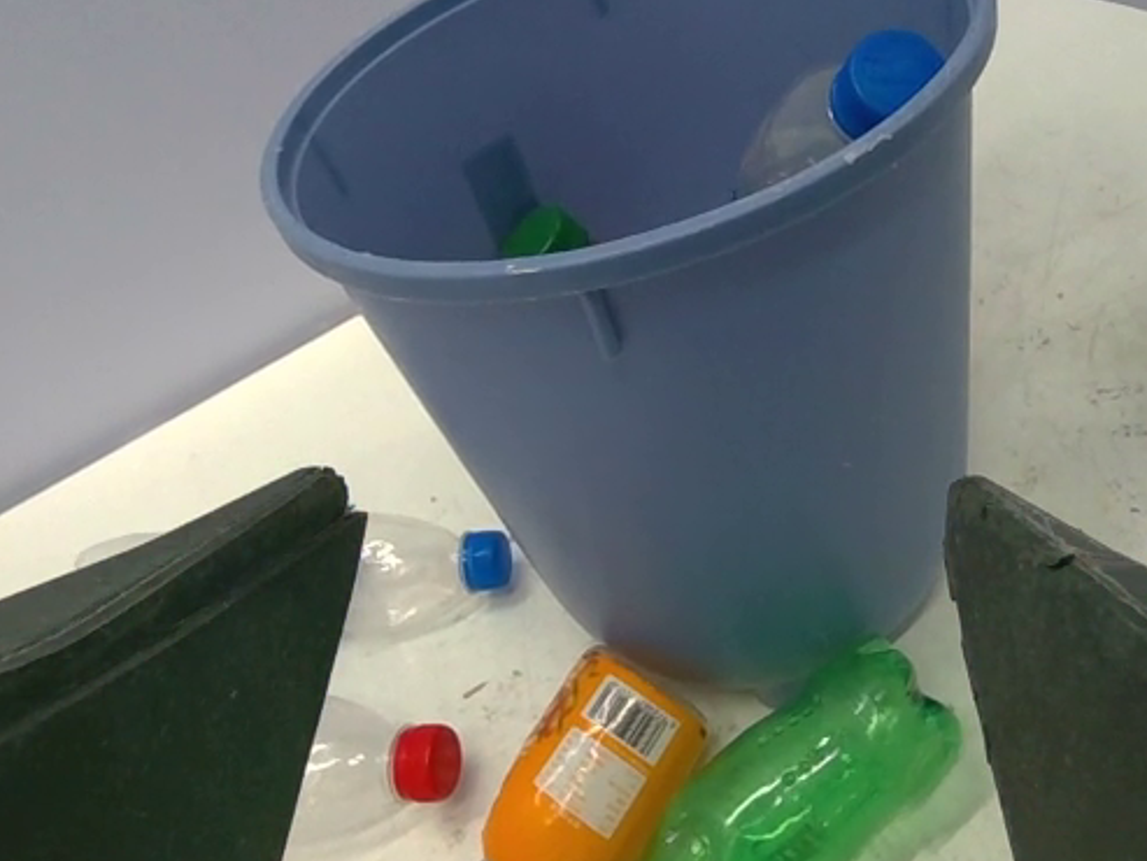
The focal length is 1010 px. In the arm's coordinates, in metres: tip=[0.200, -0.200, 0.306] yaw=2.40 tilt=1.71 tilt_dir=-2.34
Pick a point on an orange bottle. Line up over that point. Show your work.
Orange bottle: pixel (613, 750)
Going straight down, the gripper lands: below the image
Offset right in the image ≈ -0.075 m
Offset up in the image ≈ 0.090 m
Image right, in the arm's axes = (cos(yaw), sin(yaw)) = (cos(2.40), sin(2.40)) = (-0.737, 0.675)
Image up, in the arm's axes = (-sin(yaw), cos(yaw)) = (-0.675, -0.737)
Move = offset right × image right + offset up × image up = -0.075 × (-0.737, 0.675) + 0.090 × (-0.675, -0.737) = (-0.005, -0.117) m
Target = tip + move = (0.200, -0.200) + (-0.005, -0.117) = (0.195, -0.317) m
Length of the move = √((-0.005)² + (-0.117)²) = 0.117 m
Already lined up (within 0.02 m)? 0.117 ≥ 0.02, so no
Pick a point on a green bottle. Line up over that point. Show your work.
Green bottle: pixel (838, 762)
Going straight down, the gripper lands: below the image
Offset right in the image ≈ 0.009 m
Offset up in the image ≈ 0.083 m
Image right, in the arm's axes = (cos(yaw), sin(yaw)) = (cos(2.40), sin(2.40)) = (-0.737, 0.675)
Image up, in the arm's axes = (-sin(yaw), cos(yaw)) = (-0.675, -0.737)
Move = offset right × image right + offset up × image up = 0.009 × (-0.737, 0.675) + 0.083 × (-0.675, -0.737) = (-0.063, -0.055) m
Target = tip + move = (0.200, -0.200) + (-0.063, -0.055) = (0.137, -0.255) m
Length of the move = √((-0.063)² + (-0.055)²) = 0.084 m
Already lined up (within 0.02 m)? 0.084 ≥ 0.02, so no
